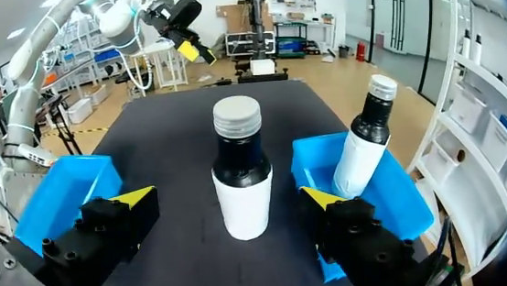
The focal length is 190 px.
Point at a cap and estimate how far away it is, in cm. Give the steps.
Location: (235, 114)
Opposite edges: (213, 120), (260, 114)
Size in pixels = √((260 - 213)² + (120 - 114)²) = 47 px
Real size ≈ 3.8 cm
Depth = focal length · real size / size in pixels = 190 · 3.8 / 47 = 15.4 cm
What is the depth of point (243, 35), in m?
3.406
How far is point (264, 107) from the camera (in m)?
0.557
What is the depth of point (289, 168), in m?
0.355
